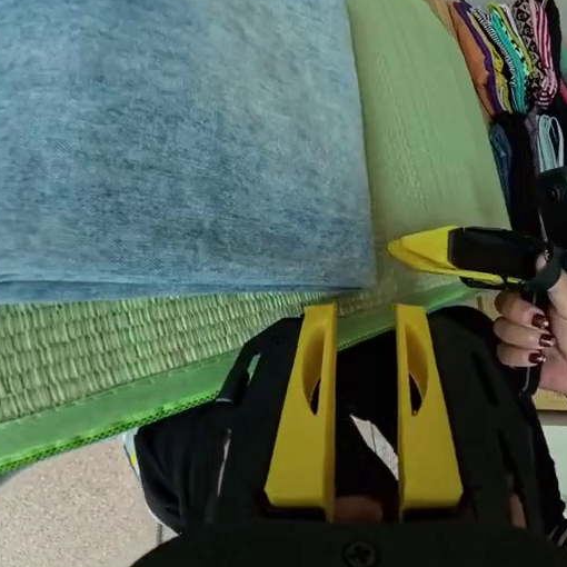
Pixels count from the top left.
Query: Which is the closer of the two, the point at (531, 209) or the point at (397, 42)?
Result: The point at (397, 42) is nearer.
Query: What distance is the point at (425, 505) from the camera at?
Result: Somewhere near 5.1 cm.
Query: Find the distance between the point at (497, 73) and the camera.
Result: That's 65.0 cm.
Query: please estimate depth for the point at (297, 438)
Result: The point at (297, 438) sits about 7.2 cm away.
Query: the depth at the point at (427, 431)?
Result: The point at (427, 431) sits about 6.6 cm away.
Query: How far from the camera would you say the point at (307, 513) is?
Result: 5.7 cm or so.
